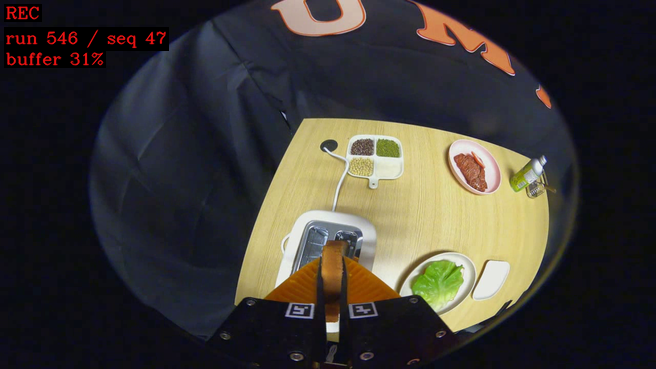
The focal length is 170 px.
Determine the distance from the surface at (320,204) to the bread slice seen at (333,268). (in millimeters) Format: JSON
{"value_mm": 318}

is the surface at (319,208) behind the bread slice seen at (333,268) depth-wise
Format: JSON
{"value": true}

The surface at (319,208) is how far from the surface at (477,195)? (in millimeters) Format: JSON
{"value_mm": 449}

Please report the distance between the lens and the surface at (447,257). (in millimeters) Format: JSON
{"value_mm": 282}

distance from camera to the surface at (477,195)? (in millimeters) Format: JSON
{"value_mm": 348}

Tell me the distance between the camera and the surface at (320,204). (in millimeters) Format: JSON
{"value_mm": 423}

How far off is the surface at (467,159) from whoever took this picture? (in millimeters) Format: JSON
{"value_mm": 371}

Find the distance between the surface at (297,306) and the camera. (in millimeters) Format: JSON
{"value_mm": 63}

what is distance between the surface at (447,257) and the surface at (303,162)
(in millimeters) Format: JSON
{"value_mm": 488}

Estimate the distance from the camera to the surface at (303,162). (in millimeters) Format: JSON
{"value_mm": 501}

